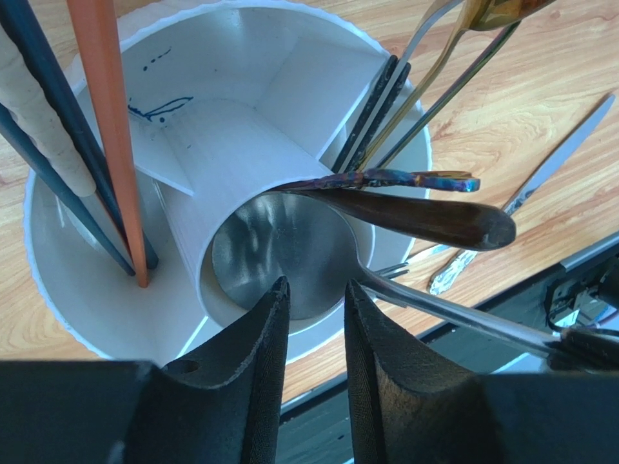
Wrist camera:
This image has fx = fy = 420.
> Depth estimate for the point at <176, 78>, please. Give it in centimeters. Leave out the unit.
18.5
> Depth estimate for the point at <90, 216>, please. Give it in centimeters. Leave out the unit.
13.6
> Depth estimate for the point at <571, 24>, please. Give it in centimeters. Leave out the unit.
29.7
> Depth estimate for the point at <371, 314>, please. Give it in centimeters. Leave out the unit.
10.8
> Depth estimate for the point at <244, 338>, please. Give it in centimeters. Leave out the unit.
9.1
> Depth estimate for the point at <402, 269>, please. Give it in centimeters. Leave out the unit.
19.6
> Along the viewing direction, how far away is the point at <131, 278>, in centimeters? Leave out the unit.
18.9
